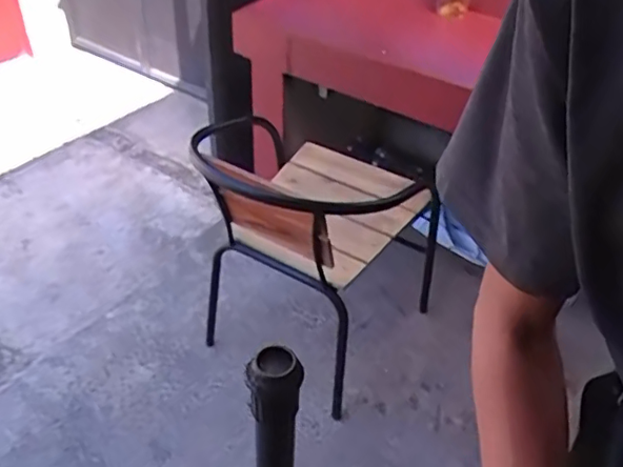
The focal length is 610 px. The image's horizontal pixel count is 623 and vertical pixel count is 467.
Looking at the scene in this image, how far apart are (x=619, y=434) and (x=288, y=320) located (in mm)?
1421

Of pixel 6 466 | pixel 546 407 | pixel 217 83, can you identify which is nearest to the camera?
pixel 546 407

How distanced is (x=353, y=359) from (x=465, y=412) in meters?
0.328

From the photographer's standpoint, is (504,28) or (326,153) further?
(326,153)

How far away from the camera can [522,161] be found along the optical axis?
351 mm

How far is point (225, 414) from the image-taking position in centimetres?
155.9

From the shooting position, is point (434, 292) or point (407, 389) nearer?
point (407, 389)

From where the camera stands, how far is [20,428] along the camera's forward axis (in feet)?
5.005

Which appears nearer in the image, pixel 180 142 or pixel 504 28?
pixel 504 28

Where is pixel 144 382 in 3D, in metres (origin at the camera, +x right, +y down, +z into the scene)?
(-0.445, 0.398, 1.625)

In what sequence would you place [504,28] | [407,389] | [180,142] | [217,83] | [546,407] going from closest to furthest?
[504,28]
[546,407]
[407,389]
[217,83]
[180,142]

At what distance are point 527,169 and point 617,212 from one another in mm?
57

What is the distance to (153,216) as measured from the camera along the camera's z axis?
2.482 m

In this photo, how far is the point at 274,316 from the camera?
1828mm

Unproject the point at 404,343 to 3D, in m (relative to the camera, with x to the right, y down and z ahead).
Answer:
(0.271, 0.320, 1.773)

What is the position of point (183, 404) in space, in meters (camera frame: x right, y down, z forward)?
(-0.334, 0.447, 1.591)

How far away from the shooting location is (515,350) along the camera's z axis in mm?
435

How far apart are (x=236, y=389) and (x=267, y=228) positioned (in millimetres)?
521

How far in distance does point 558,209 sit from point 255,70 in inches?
63.59

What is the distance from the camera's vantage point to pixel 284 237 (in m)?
1.316

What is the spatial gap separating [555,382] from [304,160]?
133.1 cm

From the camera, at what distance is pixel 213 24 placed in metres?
2.107

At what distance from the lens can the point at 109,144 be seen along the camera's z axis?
280.6 centimetres
